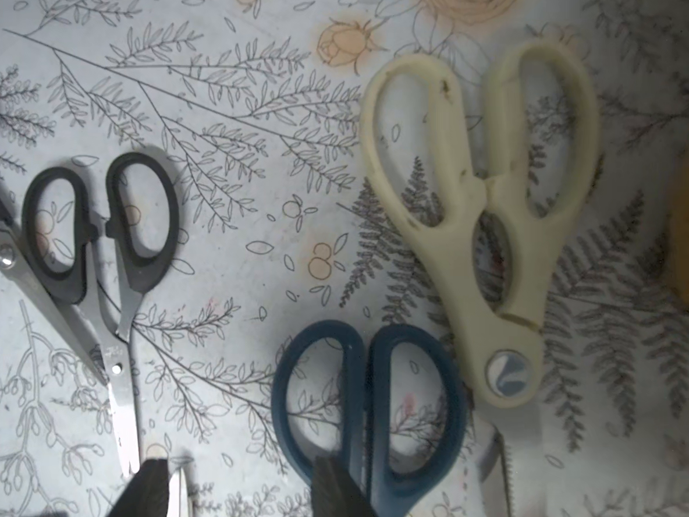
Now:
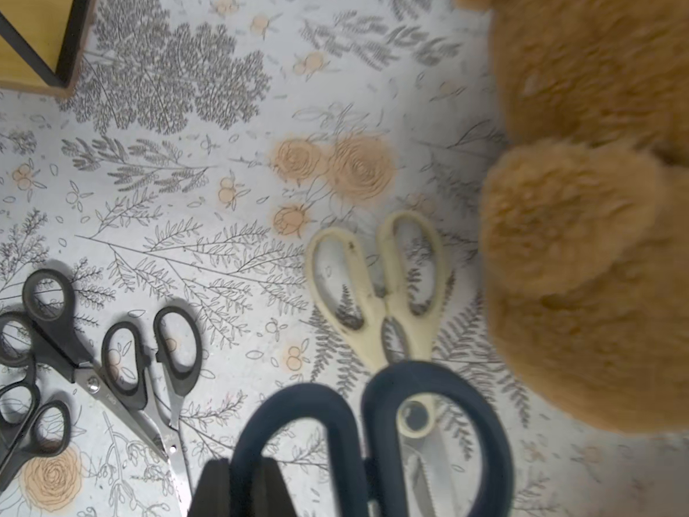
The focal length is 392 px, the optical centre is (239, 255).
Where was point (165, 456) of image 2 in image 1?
[105, 377]
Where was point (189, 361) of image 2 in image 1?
[157, 244]
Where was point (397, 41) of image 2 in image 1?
out of view
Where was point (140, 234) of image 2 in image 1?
[103, 38]
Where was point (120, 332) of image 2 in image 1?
[56, 185]
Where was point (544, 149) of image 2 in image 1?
out of view
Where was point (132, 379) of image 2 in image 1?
[67, 258]
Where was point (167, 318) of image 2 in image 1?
[130, 173]
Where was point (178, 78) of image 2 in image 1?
out of view
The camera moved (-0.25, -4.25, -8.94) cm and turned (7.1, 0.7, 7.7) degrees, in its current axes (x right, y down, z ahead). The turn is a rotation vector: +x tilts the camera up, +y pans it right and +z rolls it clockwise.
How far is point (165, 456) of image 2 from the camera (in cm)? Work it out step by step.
Same point in image 1: (105, 377)
Lens distortion: small, but non-square pixels can throw off triangulation
Depth ≈ 23.7 cm
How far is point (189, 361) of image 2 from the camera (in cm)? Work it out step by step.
Same point in image 1: (157, 244)
Lens distortion: small, but non-square pixels can throw off triangulation
Depth ≈ 24.7 cm
